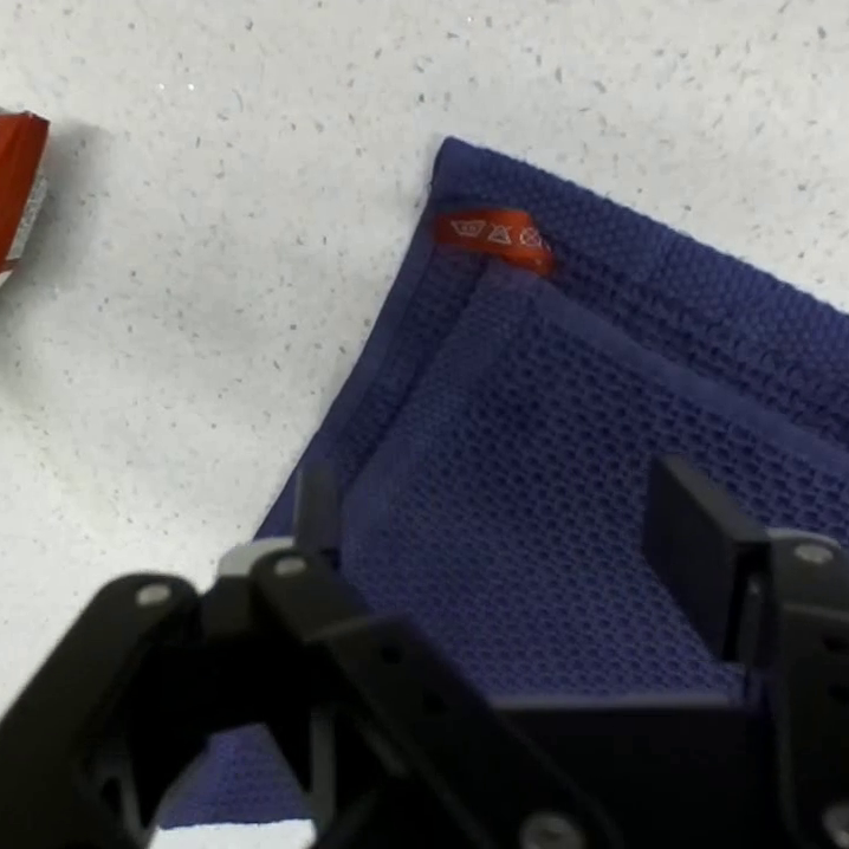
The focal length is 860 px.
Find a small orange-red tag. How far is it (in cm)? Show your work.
Location: (485, 229)
Opposite edges: (442, 215), (552, 249)
Size in the image = √((552 - 442)² + (249 - 215)²) = 115 px
True size ≈ 3.1 cm
Depth = focal length × true size / size in the image = 860 × 3.1 / 115 = 23.2 cm
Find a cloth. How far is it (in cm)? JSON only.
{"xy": [532, 380], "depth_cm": 25.4}
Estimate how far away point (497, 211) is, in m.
0.229
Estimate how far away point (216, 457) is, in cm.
32.0
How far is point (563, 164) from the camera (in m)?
0.230
